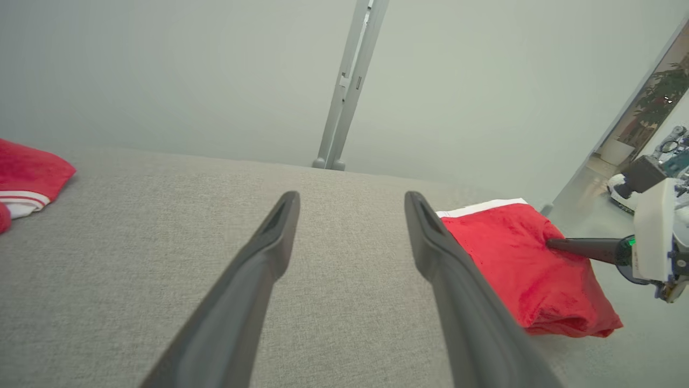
Tell me how far into the scene the garment near <530, 269> sits, measured from the camera.
A: 0.152 m B: 0.300 m

B

Which is more close to camera, the grey pole near <349, 86> or the point at <440, 168>?
A: the point at <440, 168> B: the grey pole near <349, 86>

B

What distance is the point at <99, 290> from the camera at?
A: 0.077 m B: 0.123 m C: 0.196 m D: 0.048 m

C

